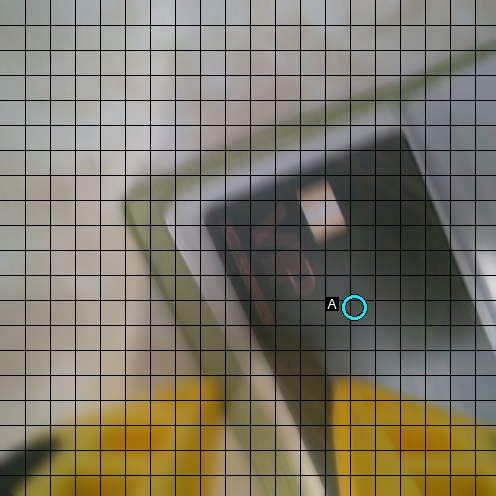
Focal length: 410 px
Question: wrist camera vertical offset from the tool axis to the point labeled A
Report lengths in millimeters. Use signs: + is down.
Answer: -17

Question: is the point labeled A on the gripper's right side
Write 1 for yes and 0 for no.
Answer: 1

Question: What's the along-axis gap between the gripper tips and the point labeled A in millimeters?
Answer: 12

